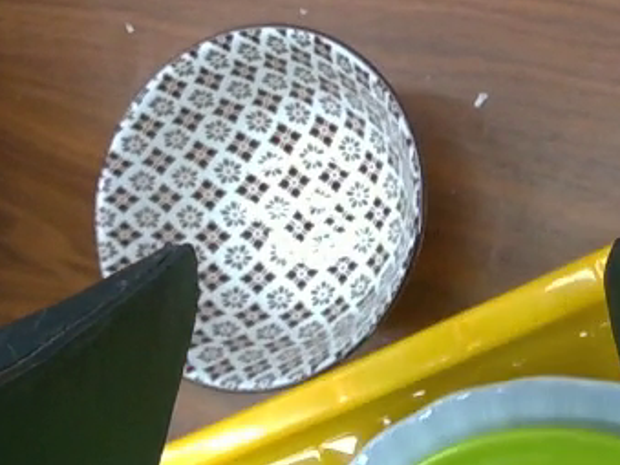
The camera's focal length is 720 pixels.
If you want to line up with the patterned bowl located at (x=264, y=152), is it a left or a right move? left
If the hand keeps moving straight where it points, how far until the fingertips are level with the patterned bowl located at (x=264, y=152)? 9.8 cm
